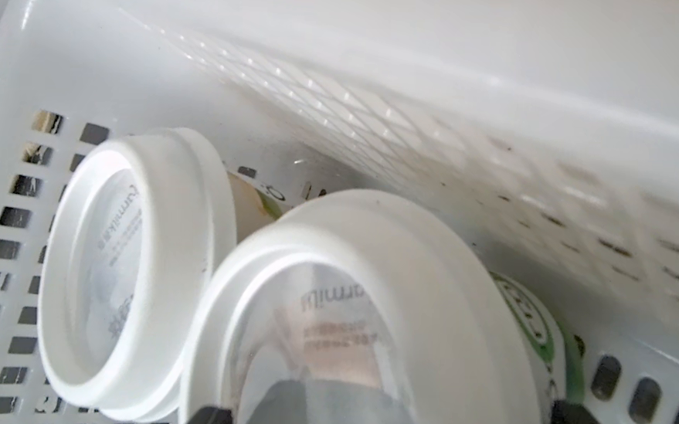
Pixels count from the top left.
how about the basket @ x=476, y=42, is it farther than 10 cm from the camera Answer: No
Which sits in front relative to the camera, the point at x=397, y=272 or the point at x=183, y=170? Answer in a sentence. Answer: Of the point at x=397, y=272 and the point at x=183, y=170, nearest the camera position is the point at x=397, y=272.
Work out how far the point at x=331, y=399 is from the camera's viewpoint. A rough figure will do. Tell me briefly. Answer: The scene depth at the point at x=331, y=399 is 10 cm.
